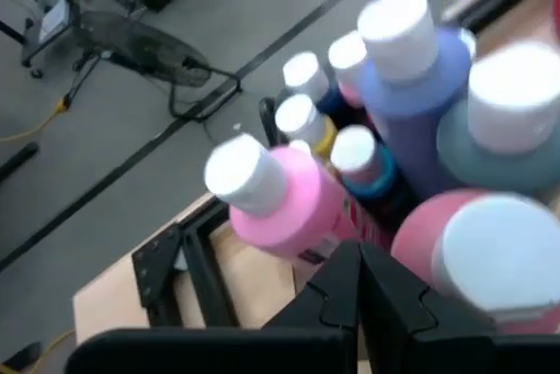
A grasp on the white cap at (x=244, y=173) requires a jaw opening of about 0.025 m.
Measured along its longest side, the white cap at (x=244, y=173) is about 0.037 m.
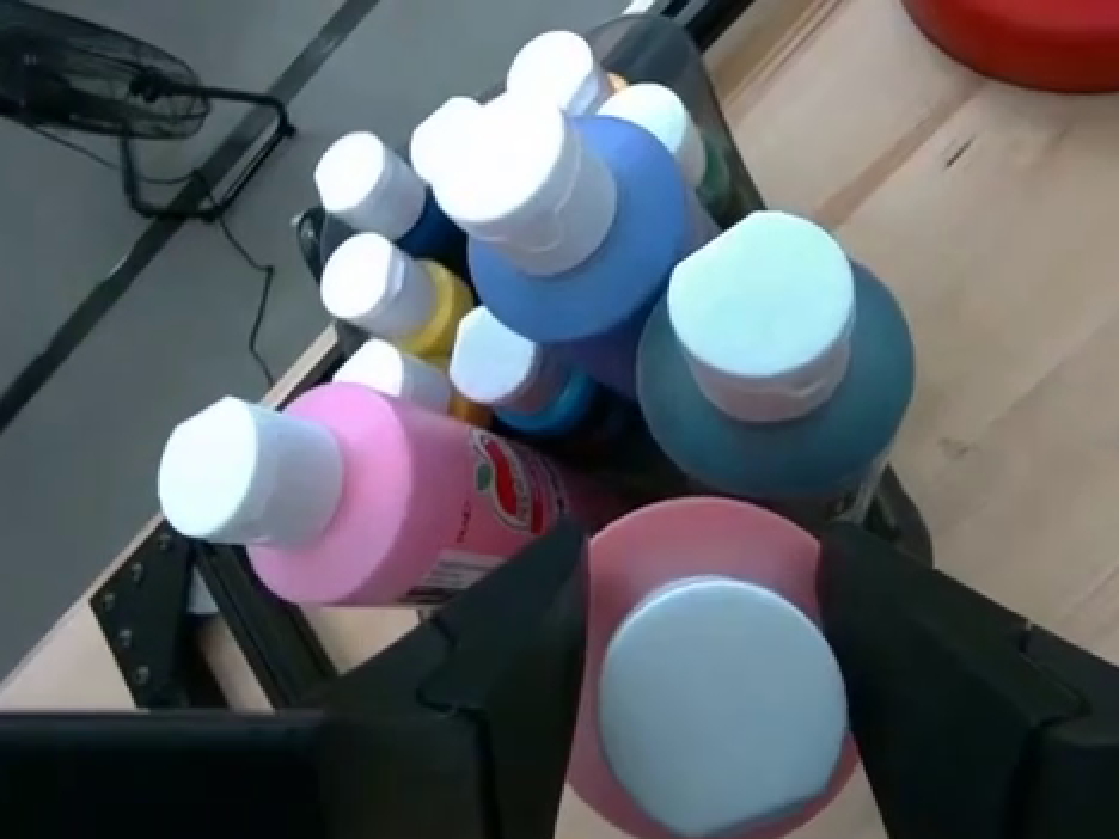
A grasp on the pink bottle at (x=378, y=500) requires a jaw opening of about 0.045 m.
